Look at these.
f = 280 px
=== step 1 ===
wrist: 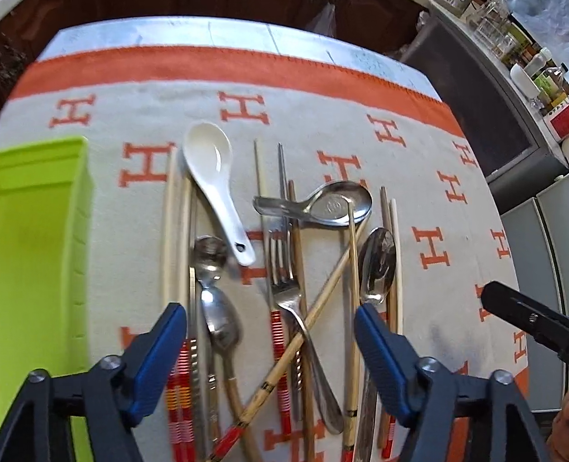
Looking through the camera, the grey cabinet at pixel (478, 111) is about 60 cm away.
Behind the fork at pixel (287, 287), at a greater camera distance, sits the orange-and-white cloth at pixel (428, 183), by 11 cm.
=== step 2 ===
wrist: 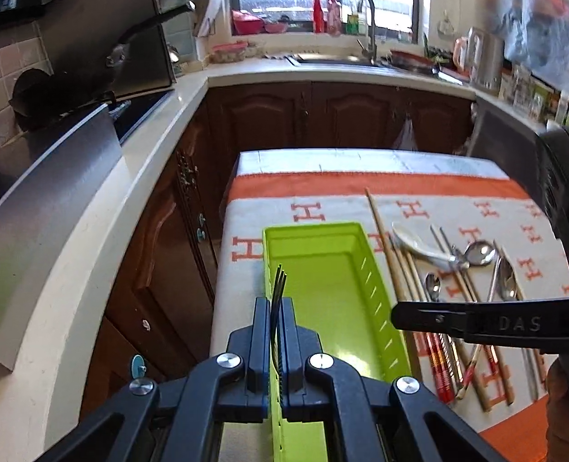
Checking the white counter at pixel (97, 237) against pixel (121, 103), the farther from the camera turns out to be pixel (121, 103).
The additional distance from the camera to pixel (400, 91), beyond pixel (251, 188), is 43 cm.
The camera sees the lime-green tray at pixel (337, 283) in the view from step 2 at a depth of 32 cm.
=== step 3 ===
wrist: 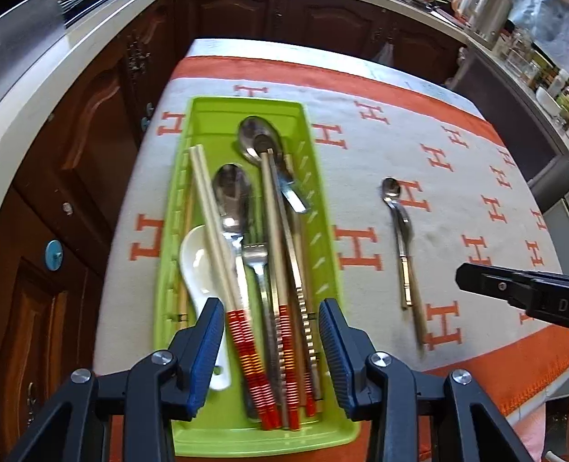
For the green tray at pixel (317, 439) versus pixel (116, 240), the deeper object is pixel (116, 240).
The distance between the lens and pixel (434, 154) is 36 cm.
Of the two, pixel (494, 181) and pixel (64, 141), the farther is pixel (494, 181).
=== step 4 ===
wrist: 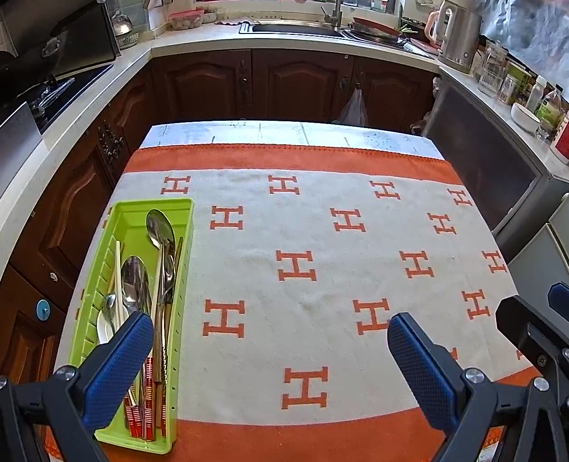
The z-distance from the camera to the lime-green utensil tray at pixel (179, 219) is 37 cm.
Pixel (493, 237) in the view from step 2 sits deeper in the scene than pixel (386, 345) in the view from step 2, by 14 cm.
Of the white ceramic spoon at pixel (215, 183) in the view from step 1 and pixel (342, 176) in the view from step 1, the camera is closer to the white ceramic spoon at pixel (215, 183) in the view from step 1.
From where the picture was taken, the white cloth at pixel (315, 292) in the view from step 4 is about 33 cm away.
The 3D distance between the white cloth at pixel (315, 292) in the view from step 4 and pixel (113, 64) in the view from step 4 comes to 87 cm.
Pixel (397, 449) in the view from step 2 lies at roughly 5 cm from the camera.
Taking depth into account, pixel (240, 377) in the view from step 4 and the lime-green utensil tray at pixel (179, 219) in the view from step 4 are 22 cm apart.
